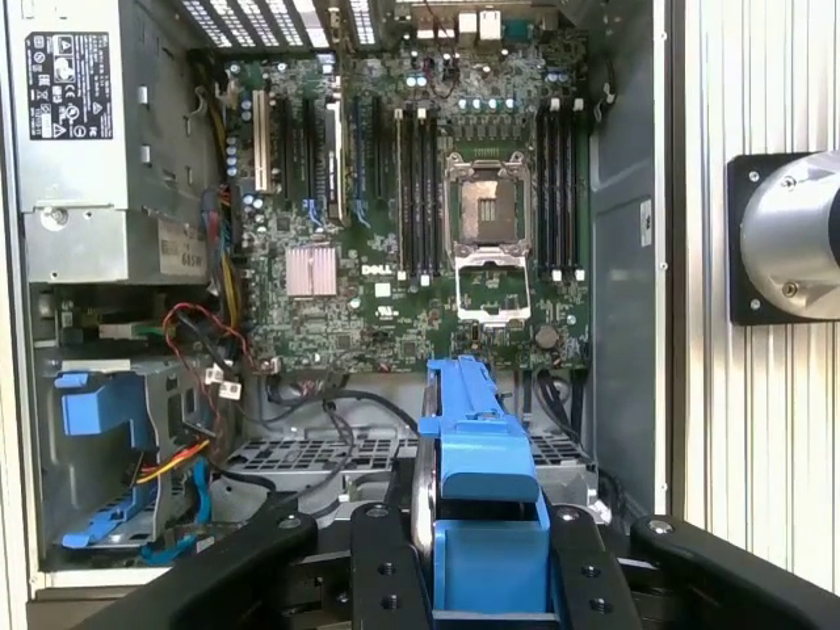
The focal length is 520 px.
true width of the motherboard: 315 millimeters
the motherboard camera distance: 461 millimeters
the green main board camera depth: 470 millimeters
